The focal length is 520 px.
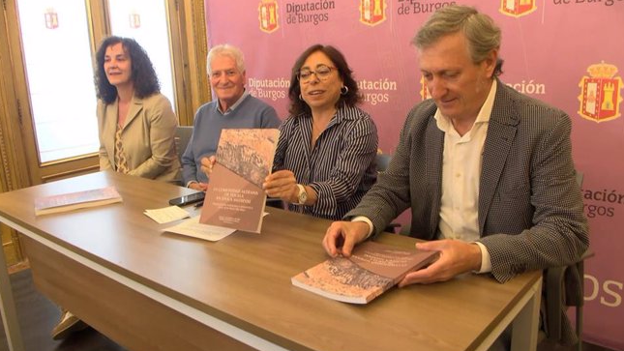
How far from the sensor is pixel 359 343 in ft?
3.42

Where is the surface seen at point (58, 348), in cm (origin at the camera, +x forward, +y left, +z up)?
(267, 131, -90)

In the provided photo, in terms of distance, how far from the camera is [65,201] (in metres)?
2.15

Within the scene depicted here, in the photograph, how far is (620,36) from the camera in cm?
219

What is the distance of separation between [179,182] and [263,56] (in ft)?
3.55

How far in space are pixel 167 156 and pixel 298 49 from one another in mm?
1095

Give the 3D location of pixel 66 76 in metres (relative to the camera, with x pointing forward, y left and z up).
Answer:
(3.97, 1.88, 0.76)

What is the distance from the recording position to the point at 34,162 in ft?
12.2

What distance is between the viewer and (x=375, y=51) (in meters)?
3.00

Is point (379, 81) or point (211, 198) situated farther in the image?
point (379, 81)

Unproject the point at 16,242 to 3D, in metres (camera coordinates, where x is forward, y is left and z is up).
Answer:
(3.70, 2.11, -0.48)

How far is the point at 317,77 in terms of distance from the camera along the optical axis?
2182 millimetres

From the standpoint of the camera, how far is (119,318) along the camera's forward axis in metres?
1.95

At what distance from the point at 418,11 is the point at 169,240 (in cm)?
186

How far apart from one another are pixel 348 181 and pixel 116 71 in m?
1.76

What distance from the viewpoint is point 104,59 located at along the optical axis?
3.14 metres

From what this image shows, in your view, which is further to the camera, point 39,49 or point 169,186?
point 39,49

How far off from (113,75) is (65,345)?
60.5 inches

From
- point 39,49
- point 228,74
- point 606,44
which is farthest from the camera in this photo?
point 39,49

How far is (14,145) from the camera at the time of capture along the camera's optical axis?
3565 millimetres

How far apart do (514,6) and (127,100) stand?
2.24m

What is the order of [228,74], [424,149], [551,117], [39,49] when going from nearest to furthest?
[551,117], [424,149], [228,74], [39,49]

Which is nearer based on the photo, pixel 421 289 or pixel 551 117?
pixel 421 289
